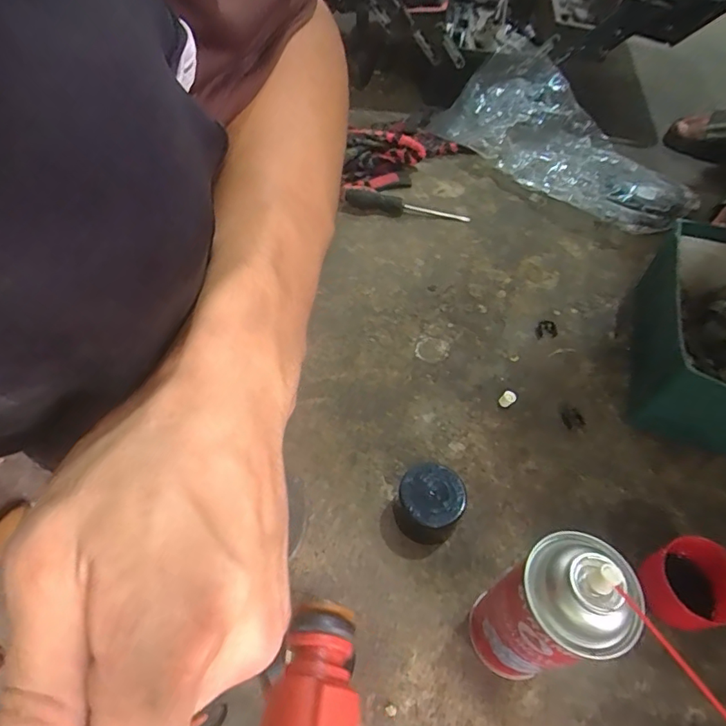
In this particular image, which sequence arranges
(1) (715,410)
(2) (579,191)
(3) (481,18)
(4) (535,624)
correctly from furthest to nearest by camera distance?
(3) (481,18) > (2) (579,191) > (1) (715,410) > (4) (535,624)

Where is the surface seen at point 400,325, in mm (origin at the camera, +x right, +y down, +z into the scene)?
(46, -46, 617)

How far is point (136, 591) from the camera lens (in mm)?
124

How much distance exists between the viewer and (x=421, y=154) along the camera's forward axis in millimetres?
800

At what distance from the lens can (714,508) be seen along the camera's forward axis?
48.7 cm

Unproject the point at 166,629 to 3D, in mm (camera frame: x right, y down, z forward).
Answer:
(-48, 64, 121)

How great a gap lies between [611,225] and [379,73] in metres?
0.525

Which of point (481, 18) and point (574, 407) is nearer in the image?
point (574, 407)

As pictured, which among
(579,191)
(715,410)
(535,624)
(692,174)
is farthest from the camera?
(692,174)

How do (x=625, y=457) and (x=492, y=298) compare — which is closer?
(x=625, y=457)

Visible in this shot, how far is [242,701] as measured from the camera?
15.03 inches

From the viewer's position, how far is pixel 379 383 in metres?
0.567

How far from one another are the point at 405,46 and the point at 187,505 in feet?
3.138

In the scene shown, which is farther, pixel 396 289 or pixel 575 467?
pixel 396 289

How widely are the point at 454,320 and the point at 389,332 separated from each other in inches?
3.27

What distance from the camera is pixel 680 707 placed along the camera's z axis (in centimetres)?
39.0

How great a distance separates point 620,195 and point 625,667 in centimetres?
60.4

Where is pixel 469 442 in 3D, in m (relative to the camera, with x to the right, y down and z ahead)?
(0.112, 0.083, 0.525)

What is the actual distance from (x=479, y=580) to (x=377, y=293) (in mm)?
359

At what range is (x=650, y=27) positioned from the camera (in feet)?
2.521

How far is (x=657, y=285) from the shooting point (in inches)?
24.89

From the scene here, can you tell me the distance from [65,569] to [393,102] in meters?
1.017

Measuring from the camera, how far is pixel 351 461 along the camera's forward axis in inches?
19.88
